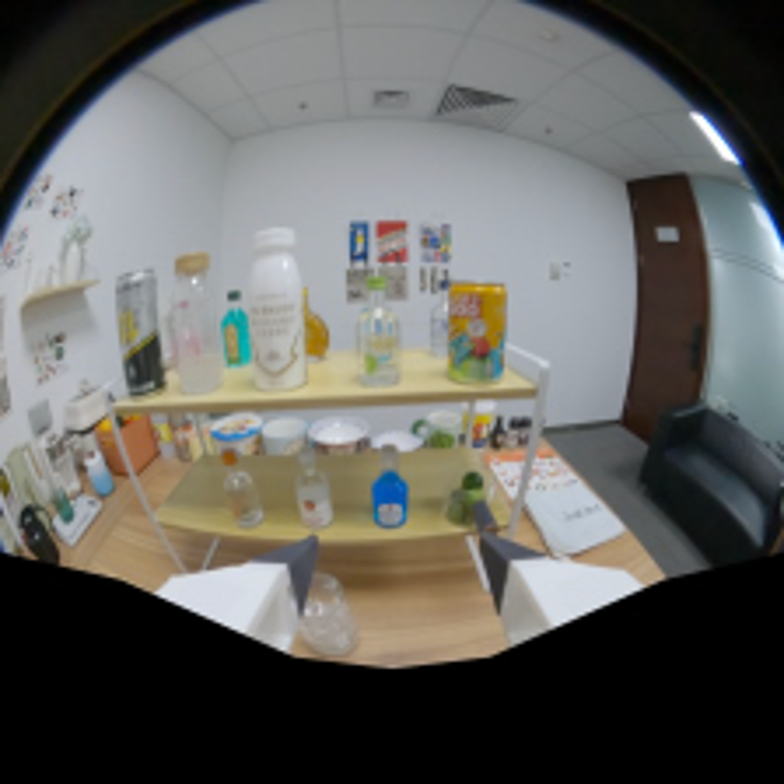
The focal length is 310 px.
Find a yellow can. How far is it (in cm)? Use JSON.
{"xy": [477, 313], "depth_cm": 25.2}
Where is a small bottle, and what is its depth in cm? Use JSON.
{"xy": [390, 491], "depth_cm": 31.4}
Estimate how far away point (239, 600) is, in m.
0.063
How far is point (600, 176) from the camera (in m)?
1.700
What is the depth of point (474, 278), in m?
1.975
